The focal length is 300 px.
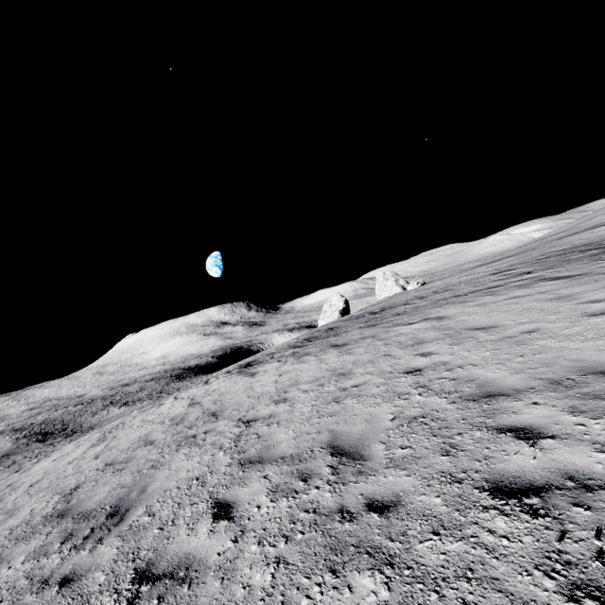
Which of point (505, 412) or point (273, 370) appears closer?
point (505, 412)

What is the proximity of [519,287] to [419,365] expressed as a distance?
7.36m

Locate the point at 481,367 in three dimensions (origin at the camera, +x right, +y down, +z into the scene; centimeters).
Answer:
(354, 128, 598)

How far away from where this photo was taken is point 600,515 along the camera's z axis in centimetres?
247

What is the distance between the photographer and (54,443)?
2263 inches

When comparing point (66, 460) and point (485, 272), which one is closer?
point (66, 460)

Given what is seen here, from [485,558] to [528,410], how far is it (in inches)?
95.7

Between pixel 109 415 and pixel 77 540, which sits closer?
pixel 77 540

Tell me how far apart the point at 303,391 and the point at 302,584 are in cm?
571

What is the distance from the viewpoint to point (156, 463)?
7.04 m

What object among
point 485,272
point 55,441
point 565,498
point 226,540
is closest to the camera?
point 565,498

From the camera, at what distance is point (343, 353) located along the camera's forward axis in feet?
37.1

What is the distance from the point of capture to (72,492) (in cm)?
692

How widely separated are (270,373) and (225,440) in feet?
17.9

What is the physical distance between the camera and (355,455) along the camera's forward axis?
14.8ft

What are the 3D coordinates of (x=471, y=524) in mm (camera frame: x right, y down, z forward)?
(1555, 2042, 2787)

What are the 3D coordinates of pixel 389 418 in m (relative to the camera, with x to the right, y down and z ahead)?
(1.53, 2.03, 5.29)

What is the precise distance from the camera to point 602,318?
20.6 ft

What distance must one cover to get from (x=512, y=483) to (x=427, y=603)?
4.92 ft

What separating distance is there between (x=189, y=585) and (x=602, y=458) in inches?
173

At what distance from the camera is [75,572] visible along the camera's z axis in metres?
4.00

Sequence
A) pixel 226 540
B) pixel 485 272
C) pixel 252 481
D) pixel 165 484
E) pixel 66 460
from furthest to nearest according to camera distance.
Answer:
pixel 485 272 → pixel 66 460 → pixel 165 484 → pixel 252 481 → pixel 226 540

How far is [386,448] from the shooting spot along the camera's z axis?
443cm
